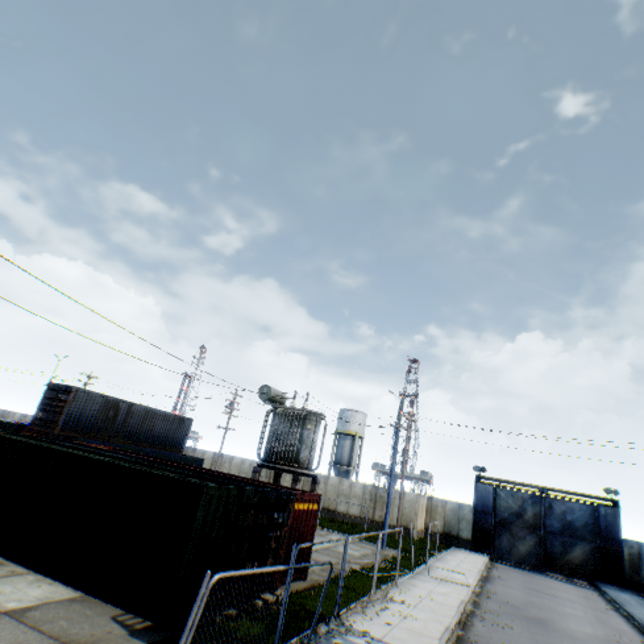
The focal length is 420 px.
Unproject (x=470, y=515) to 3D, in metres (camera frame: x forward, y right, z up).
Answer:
(38.00, 13.26, -17.19)

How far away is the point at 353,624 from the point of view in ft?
41.7

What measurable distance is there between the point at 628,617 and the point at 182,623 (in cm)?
2447

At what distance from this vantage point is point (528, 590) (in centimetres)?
2467

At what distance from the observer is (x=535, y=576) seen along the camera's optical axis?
30814 mm

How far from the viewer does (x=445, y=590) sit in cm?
1951

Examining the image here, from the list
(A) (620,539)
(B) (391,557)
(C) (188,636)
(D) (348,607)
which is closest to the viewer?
(C) (188,636)

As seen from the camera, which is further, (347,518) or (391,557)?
(347,518)

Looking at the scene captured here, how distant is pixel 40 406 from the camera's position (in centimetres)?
2898

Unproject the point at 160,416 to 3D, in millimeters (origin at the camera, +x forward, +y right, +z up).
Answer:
(35212, -13075, -7719)

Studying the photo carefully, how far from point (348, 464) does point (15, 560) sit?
49565mm

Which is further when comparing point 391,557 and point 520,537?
point 520,537

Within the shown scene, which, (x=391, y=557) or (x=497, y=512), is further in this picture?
(x=497, y=512)

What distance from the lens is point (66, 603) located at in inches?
410

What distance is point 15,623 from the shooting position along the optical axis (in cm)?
900

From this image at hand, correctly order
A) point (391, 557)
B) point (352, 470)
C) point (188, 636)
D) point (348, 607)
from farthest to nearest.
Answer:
point (352, 470), point (391, 557), point (348, 607), point (188, 636)

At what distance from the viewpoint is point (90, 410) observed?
29.6 m

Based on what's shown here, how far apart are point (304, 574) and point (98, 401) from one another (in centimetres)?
2043

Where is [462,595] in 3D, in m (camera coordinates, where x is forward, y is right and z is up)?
(19.13, 6.25, -12.09)

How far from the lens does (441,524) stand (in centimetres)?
3864

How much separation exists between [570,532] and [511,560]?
5.33m

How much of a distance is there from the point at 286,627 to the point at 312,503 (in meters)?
5.50

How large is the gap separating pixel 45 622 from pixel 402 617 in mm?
10380
